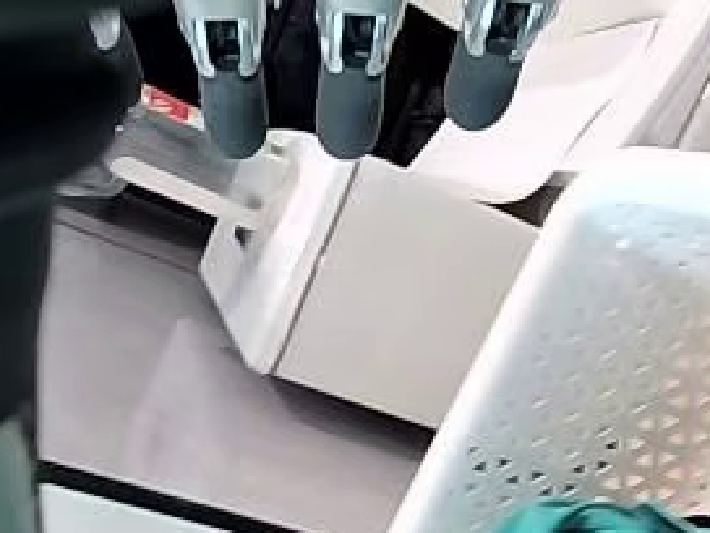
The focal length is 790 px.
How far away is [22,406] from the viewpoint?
6.9 centimetres

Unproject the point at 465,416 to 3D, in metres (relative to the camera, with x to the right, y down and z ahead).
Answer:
(0.041, 0.056, 0.294)

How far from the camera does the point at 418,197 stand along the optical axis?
742 mm

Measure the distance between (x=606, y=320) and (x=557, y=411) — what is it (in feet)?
0.125

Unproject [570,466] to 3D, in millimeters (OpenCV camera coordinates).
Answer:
(82, 77, 303)

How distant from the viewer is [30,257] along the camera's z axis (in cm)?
6.2

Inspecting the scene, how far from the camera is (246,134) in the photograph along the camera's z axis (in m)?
0.178

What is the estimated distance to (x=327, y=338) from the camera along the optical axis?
76.2cm

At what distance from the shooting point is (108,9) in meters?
0.060

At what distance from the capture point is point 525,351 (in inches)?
11.36

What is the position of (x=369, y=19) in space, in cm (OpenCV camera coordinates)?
(0.2, -4.6, 15.4)

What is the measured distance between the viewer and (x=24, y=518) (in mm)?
72

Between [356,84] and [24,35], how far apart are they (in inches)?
4.79

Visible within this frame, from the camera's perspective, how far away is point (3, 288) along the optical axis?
0.060m
